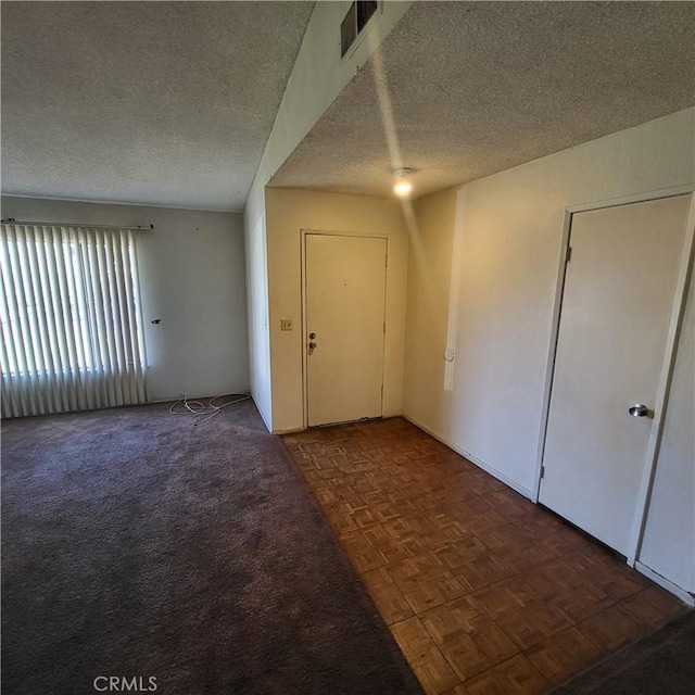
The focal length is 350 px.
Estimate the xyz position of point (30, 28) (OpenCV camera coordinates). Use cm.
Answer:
(-131, -132, 147)

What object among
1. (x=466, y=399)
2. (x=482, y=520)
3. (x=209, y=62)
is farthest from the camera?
(x=466, y=399)

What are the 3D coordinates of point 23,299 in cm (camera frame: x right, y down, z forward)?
(-346, -52, 379)

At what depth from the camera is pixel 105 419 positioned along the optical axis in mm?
3938

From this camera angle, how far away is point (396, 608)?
1.67m

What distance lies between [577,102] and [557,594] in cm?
231

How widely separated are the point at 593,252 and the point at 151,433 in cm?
400

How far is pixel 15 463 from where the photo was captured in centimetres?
297

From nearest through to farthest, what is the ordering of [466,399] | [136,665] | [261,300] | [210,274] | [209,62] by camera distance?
1. [136,665]
2. [209,62]
3. [466,399]
4. [261,300]
5. [210,274]

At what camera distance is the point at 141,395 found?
4.43 m

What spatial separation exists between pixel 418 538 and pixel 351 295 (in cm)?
229

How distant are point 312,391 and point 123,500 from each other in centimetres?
179

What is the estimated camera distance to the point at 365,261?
3627 mm

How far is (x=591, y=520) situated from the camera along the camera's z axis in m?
2.15

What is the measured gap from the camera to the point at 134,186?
3.45m

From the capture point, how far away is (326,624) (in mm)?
1576

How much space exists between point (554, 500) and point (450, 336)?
1481 millimetres

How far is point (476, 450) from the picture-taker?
301cm

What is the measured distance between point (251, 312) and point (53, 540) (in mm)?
2890

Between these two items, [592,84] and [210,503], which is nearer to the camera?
[592,84]

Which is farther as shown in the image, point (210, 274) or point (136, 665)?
point (210, 274)

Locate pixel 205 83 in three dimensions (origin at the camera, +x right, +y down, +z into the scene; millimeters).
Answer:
(-747, -1393, 1869)

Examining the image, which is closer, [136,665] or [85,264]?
[136,665]
